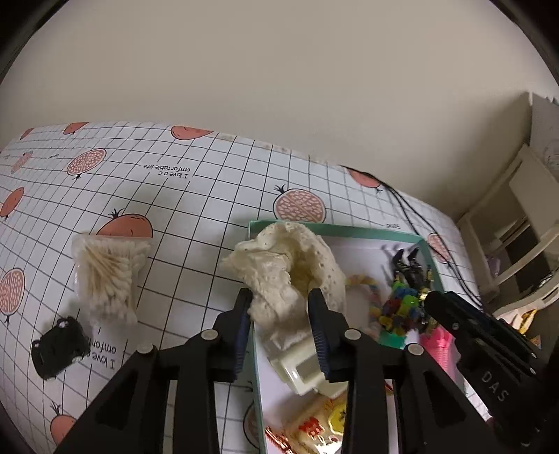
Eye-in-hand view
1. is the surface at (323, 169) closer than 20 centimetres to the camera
no
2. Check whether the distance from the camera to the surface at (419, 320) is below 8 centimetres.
no
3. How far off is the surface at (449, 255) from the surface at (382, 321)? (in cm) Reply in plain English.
24.3 centimetres
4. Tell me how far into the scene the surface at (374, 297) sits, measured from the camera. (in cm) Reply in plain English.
I'd estimate 19.5 centimetres.
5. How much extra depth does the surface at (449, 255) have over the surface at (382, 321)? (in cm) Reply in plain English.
Around 11.7 centimetres, I think.
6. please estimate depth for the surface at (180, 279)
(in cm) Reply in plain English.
16.7 centimetres from the camera.
